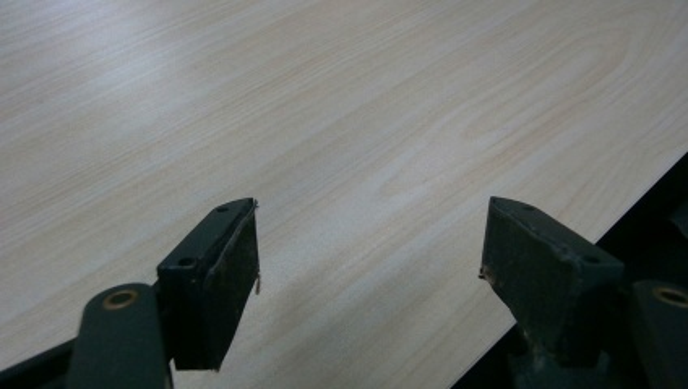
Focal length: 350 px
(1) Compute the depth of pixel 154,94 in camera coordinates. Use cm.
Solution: 17.5 centimetres.
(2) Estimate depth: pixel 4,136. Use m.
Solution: 0.163 metres.
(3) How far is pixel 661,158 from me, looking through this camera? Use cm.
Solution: 15.3 centimetres.
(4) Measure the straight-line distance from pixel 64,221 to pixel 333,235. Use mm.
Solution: 110 millimetres.
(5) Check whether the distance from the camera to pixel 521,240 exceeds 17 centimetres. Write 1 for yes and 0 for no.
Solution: 0
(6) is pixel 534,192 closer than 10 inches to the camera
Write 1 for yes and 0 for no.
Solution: 1
